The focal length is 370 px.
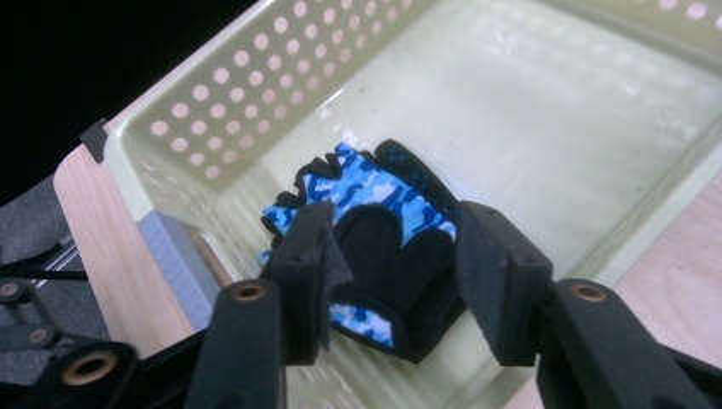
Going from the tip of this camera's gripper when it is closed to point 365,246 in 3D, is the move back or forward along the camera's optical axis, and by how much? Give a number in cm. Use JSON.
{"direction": "forward", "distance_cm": 7.3}

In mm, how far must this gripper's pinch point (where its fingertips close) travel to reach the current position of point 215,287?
81

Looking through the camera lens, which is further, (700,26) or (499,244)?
(700,26)

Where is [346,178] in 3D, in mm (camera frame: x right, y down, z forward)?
(-7, -15, 205)

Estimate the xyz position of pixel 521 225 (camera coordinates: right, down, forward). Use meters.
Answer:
(0.085, 0.011, 0.194)

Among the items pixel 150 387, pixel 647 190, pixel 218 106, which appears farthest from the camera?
pixel 218 106

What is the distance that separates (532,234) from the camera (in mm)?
191

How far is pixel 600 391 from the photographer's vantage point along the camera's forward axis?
0.051 metres

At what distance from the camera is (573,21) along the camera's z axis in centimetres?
23.2

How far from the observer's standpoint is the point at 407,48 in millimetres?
258

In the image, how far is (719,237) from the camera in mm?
169

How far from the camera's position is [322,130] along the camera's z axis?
25.1 centimetres

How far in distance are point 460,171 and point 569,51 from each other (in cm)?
10.2

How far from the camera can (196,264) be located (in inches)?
6.01

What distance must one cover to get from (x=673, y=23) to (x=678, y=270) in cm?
13.4

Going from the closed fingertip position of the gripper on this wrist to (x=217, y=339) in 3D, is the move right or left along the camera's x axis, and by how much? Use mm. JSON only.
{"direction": "left", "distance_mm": 31}

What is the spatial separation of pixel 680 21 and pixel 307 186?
219 millimetres

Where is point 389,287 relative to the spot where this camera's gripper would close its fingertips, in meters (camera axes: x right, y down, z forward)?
(0.005, 0.030, 0.060)

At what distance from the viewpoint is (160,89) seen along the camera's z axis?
0.189 m

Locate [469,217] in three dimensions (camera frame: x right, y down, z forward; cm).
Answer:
(2.8, 0.3, 9.5)

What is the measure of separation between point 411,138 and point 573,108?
0.093 m

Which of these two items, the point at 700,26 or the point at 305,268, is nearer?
the point at 305,268

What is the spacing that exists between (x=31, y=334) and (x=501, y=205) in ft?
0.739

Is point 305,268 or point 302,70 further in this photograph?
point 302,70

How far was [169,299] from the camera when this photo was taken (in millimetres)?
233

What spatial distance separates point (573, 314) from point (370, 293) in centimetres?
11.5

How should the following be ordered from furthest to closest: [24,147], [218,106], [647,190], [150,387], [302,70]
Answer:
[24,147]
[302,70]
[218,106]
[647,190]
[150,387]
